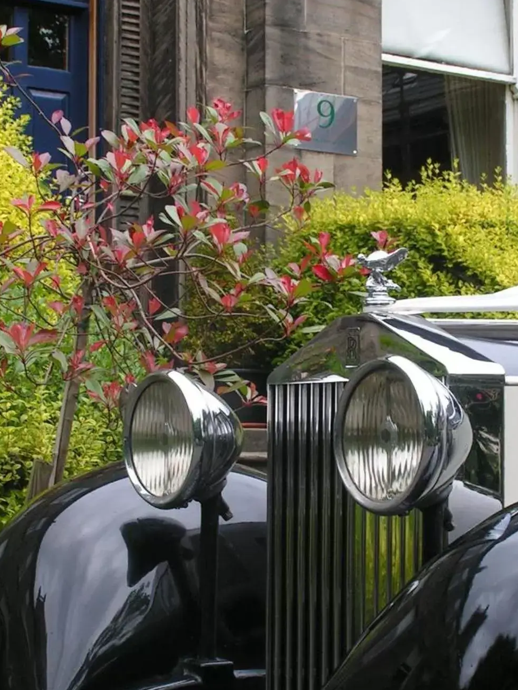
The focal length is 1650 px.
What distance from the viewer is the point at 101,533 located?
3.89 m

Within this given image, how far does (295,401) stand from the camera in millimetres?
3687

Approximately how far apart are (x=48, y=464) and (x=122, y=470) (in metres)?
1.14

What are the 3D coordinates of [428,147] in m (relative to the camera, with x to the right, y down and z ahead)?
(1.03, -1.20, 10.04)

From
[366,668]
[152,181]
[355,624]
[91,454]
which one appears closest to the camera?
[366,668]

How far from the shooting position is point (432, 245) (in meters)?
8.33

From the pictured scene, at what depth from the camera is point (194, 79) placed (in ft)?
29.8

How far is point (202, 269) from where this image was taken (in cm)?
788

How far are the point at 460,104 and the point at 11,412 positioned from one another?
5.34 meters

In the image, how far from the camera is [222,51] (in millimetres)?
9141

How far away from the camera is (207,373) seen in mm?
5525

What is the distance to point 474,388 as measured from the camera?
10.9 ft

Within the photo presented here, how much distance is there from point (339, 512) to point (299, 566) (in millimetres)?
183

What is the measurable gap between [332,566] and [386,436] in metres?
0.48

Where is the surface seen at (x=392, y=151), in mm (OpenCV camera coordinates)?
(791, -1151, 9854)

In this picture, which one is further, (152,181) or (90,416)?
(152,181)

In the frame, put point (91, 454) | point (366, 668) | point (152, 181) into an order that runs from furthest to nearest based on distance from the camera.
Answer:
1. point (152, 181)
2. point (91, 454)
3. point (366, 668)

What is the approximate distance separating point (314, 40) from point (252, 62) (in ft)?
1.27

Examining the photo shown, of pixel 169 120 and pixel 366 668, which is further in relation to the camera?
pixel 169 120

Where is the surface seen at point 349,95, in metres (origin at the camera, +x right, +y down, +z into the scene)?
(0.51, -1.41, 9.40)

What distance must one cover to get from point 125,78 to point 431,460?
6414mm

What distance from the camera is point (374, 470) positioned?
3.18 m

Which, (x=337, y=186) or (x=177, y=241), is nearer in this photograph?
(x=177, y=241)
